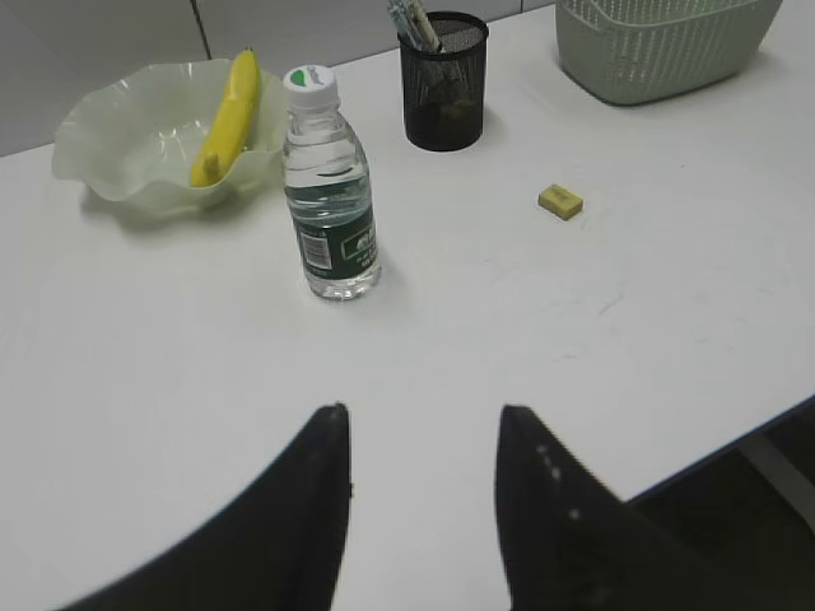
1. To shove the yellow-tan eraser seen at [558, 200] toward the middle of the image, which side of it do you press on, left or right? Answer in JSON.
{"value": "right"}
2. If a sheet slid horizontally across the camera's lens and covered the yellow banana seen at [222, 147] before the yellow-tan eraser seen at [558, 200], which side did it come in from, left or right? Answer in JSON.
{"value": "left"}
